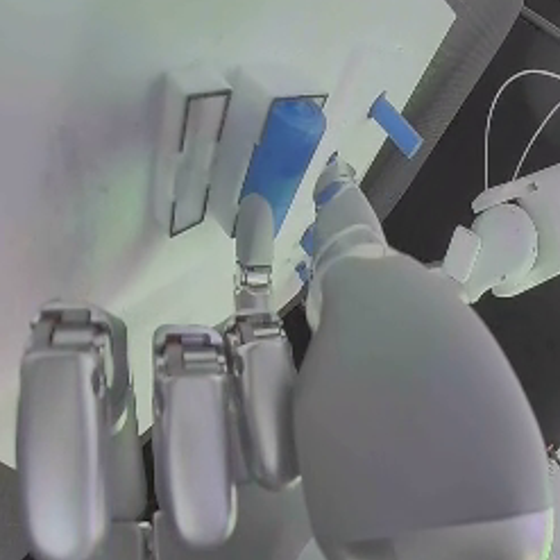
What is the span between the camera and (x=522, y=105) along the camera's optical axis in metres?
0.51

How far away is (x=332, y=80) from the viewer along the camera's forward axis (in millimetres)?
161

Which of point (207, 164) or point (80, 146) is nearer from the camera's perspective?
point (80, 146)

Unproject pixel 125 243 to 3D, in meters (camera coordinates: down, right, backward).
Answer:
(-0.013, -0.069, -0.127)

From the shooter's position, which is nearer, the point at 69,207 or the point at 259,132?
the point at 69,207

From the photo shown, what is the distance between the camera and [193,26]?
8.4cm

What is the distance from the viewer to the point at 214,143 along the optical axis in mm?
113

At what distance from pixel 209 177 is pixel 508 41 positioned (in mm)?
738

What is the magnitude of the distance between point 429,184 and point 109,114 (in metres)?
0.82

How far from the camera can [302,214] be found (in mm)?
261

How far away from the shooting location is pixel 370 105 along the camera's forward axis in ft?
0.71

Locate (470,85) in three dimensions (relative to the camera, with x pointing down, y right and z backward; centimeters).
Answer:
(-33.1, 38.6, -50.6)

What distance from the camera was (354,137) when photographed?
0.24 meters

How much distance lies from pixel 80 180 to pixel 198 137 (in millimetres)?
43

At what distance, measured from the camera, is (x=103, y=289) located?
0.432 feet

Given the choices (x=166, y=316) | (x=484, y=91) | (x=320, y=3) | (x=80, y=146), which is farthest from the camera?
(x=484, y=91)

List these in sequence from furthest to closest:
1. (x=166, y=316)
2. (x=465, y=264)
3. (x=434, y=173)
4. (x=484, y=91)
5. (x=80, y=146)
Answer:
(x=434, y=173)
(x=484, y=91)
(x=465, y=264)
(x=166, y=316)
(x=80, y=146)

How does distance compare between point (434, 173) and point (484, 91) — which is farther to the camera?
point (434, 173)

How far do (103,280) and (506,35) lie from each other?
0.79m

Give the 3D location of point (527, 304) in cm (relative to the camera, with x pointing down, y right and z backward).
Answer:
(6.0, 79.9, -78.4)

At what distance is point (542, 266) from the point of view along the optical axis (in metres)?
0.29

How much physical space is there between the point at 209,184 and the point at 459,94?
56.3cm

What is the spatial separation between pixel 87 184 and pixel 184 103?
0.133ft
